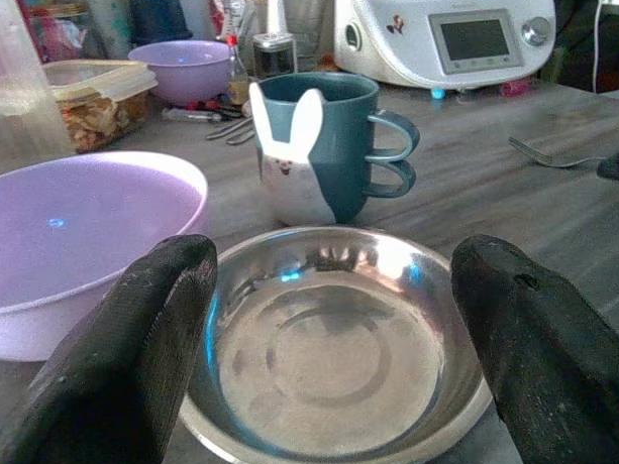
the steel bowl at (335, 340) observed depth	20cm.
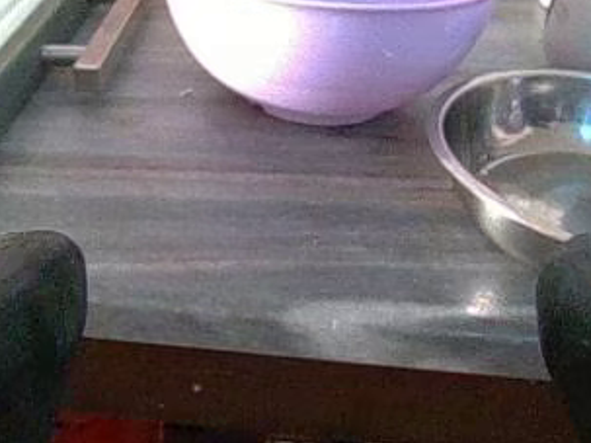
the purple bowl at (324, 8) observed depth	27cm.
